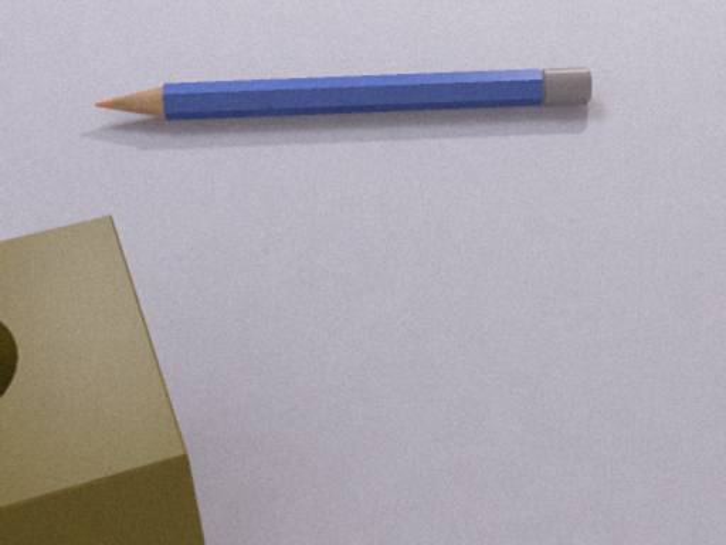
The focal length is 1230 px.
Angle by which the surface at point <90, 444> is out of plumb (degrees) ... 90
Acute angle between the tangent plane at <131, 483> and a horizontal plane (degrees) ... 90
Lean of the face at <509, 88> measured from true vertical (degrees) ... 31
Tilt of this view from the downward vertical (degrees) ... 46
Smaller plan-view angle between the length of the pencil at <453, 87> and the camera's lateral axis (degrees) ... 2
